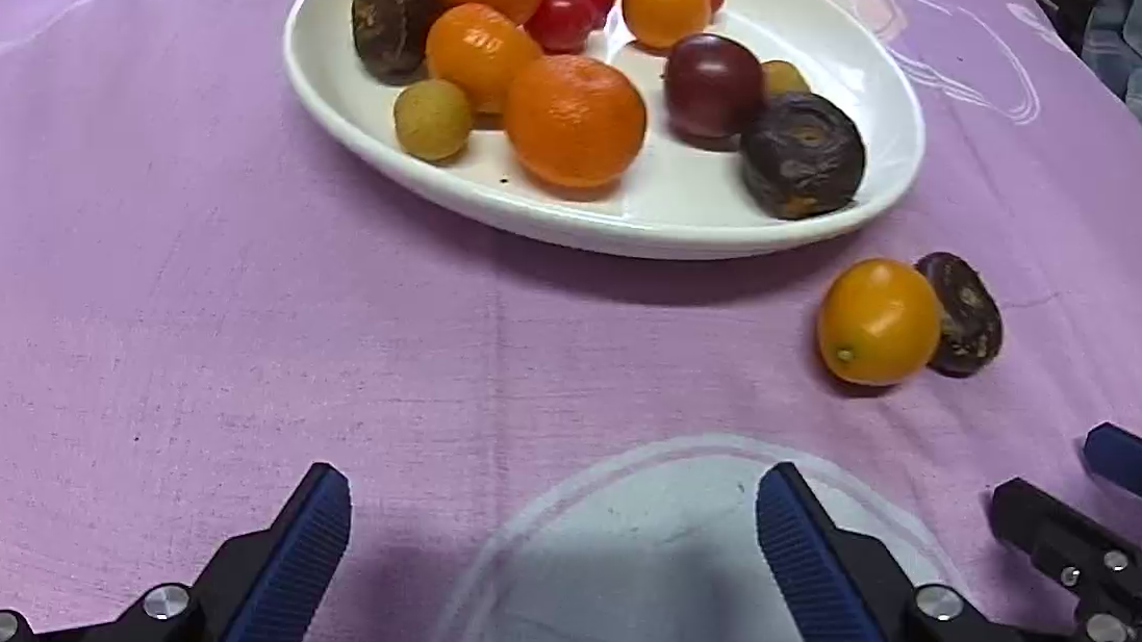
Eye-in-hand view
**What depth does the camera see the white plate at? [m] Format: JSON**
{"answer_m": 0.205}

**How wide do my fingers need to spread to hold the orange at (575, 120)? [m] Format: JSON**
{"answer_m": 0.043}

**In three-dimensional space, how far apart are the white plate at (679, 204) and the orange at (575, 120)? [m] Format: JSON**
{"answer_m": 0.047}

